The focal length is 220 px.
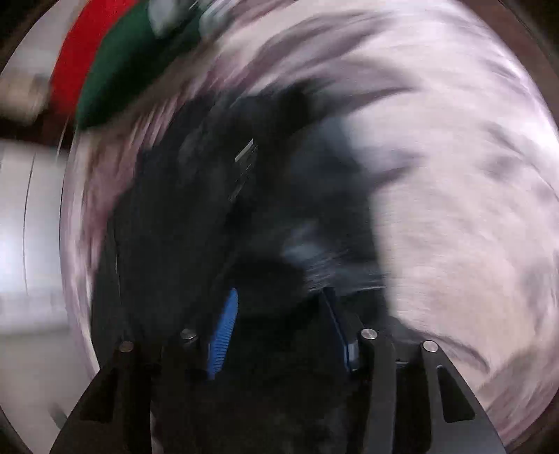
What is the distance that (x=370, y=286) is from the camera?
0.314 feet

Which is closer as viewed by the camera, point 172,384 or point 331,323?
point 172,384

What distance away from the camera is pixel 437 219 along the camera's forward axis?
0.082 meters

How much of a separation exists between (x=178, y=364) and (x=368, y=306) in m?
0.086

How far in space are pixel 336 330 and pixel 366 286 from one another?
2.8cm

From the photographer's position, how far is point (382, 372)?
56 mm

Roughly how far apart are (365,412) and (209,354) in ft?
0.188

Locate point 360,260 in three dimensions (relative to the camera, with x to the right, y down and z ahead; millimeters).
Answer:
(40, 11, 98)

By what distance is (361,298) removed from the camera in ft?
0.313

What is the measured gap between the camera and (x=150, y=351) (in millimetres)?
67

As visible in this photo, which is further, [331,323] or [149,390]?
[331,323]

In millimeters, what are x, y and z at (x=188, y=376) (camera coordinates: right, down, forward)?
(-29, 47, 57)

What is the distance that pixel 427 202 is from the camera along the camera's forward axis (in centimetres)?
8.4

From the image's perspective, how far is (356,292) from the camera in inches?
3.80

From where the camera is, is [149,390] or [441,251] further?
[441,251]

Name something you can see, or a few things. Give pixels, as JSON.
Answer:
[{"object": "blanket", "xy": [454, 209]}, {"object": "dark jacket", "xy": [209, 209]}]

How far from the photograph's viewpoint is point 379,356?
62mm

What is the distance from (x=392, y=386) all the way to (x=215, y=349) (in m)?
0.067
